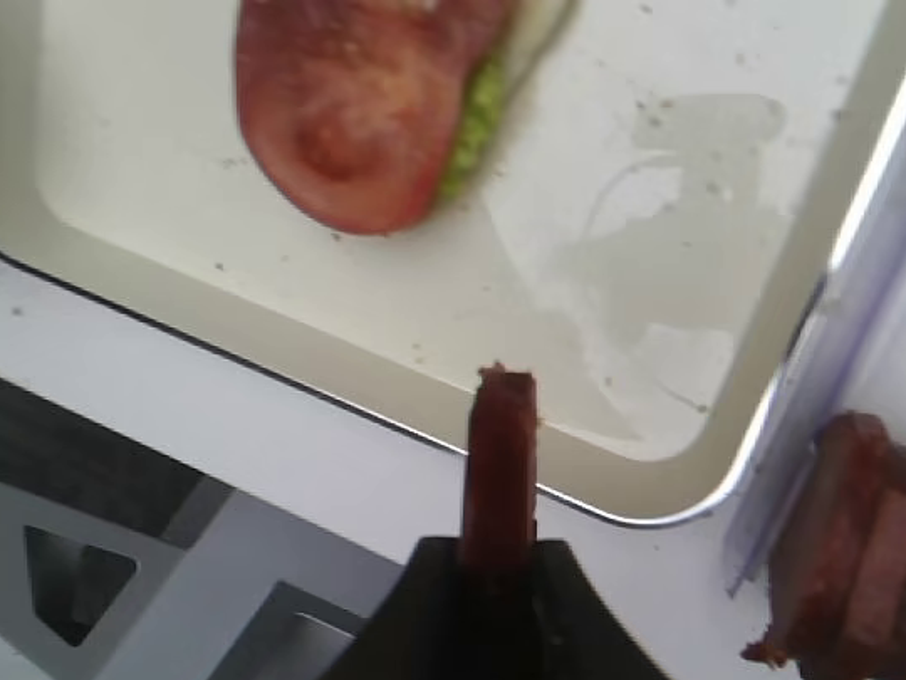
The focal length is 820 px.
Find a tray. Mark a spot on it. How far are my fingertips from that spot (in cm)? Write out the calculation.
Where the fingertips would meet: pixel (495, 604), depth ≈ 11.9 cm
Tray: pixel (156, 271), depth ≈ 27.2 cm
Ahead = object depth - fingertip depth = 27.2 - 11.9 = 15.3 cm
Right of the fingertips ≈ -11.2 cm
Down from the fingertips ≈ -6.8 cm
Distance = √(ahead² + right² + down²) = √(15.3² + (-11.2)² + (-6.8)²) = 20.1 cm
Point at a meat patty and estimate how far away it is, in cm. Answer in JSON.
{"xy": [504, 470], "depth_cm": 11.0}
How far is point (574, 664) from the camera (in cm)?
8.4
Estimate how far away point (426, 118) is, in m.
0.209
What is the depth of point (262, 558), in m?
0.550
